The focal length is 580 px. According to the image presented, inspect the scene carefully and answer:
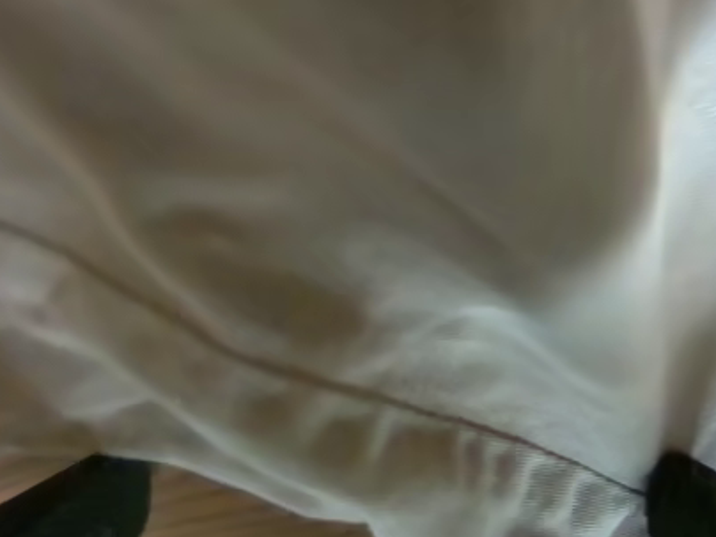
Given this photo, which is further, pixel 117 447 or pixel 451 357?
pixel 117 447

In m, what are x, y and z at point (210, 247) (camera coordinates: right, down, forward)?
(-0.017, -0.003, 0.070)

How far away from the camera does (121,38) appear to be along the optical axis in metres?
0.05

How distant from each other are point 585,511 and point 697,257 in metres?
0.05

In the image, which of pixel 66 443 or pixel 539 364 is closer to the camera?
pixel 539 364

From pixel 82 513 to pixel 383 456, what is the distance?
44 millimetres

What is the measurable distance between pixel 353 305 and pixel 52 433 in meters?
0.06

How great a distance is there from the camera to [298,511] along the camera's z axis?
11.0 centimetres

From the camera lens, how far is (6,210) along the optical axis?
68 mm

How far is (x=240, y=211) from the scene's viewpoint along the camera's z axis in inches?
2.59

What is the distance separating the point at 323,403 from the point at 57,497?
3.6cm

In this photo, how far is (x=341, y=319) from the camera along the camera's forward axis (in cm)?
7.8

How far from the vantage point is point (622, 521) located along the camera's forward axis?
0.10m

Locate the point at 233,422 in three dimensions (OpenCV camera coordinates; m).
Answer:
(-0.019, 0.024, 0.091)

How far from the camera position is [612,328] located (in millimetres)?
73

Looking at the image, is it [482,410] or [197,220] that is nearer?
[197,220]

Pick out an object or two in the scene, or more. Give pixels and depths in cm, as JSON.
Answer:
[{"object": "shorts", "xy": [365, 217], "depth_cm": 6.5}]

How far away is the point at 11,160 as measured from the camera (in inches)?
2.51
